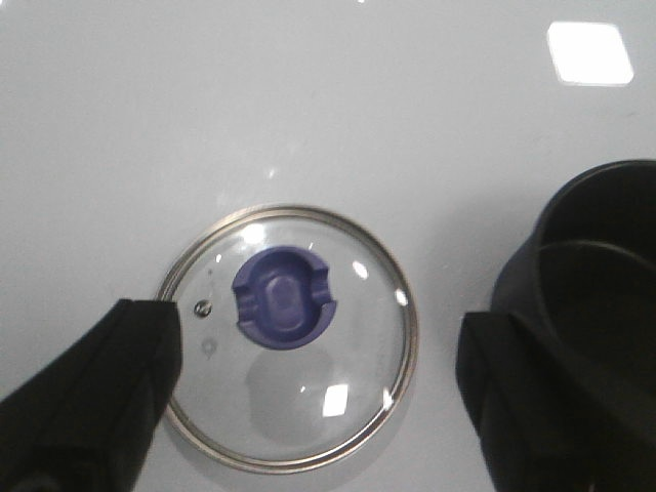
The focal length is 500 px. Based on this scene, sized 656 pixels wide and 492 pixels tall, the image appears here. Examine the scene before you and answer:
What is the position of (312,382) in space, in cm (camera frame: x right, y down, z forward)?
(-1.0, 9.9, 31.3)

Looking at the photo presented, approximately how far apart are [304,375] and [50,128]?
0.271 metres

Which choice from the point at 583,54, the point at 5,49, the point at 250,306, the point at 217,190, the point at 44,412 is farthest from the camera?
the point at 583,54

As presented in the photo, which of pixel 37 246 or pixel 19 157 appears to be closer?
pixel 37 246

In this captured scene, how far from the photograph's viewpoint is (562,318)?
0.342m

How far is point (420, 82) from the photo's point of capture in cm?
44.3

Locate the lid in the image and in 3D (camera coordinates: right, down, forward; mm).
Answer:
(292,390), at (-22, 102, 310)

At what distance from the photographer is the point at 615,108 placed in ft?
1.463

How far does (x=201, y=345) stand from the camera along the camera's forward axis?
318mm

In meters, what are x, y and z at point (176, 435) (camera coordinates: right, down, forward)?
(-0.088, 0.122, 0.293)

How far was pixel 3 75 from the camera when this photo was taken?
41.1 cm

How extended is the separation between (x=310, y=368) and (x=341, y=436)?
4.3 centimetres

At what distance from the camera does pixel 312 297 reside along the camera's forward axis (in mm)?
278

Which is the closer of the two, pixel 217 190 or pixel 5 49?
pixel 217 190

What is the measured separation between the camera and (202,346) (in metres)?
0.318

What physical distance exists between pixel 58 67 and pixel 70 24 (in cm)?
5.0

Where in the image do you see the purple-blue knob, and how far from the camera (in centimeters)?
[281, 302], 27.7 centimeters

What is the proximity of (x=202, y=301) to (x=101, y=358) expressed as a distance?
0.251 metres

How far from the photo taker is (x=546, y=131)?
0.427 metres
